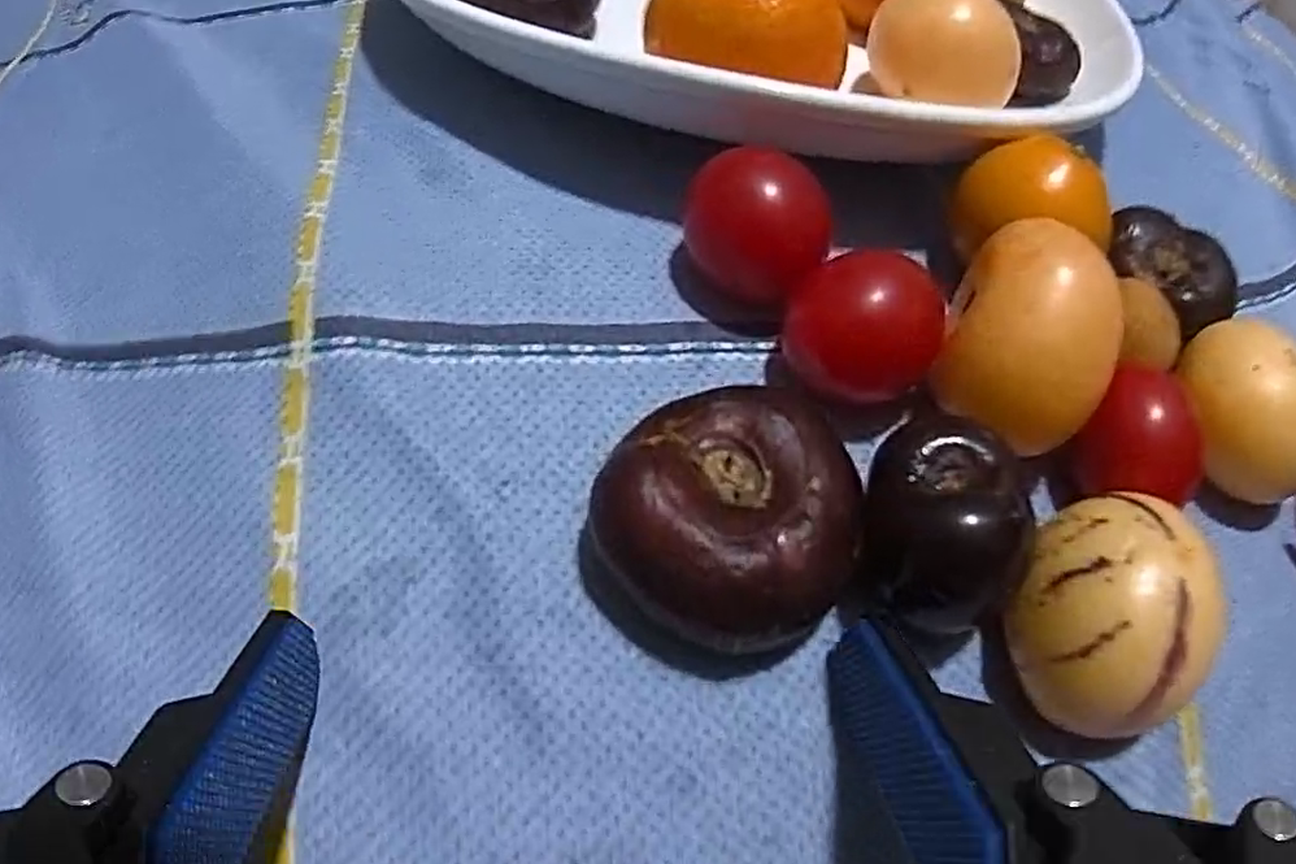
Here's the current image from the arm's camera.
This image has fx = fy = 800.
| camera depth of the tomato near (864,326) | 0.129 metres |
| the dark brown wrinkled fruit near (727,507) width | 0.039 metres |
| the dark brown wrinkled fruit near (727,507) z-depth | 0.112 metres |
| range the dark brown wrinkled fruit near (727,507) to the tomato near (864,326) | 0.043 metres |
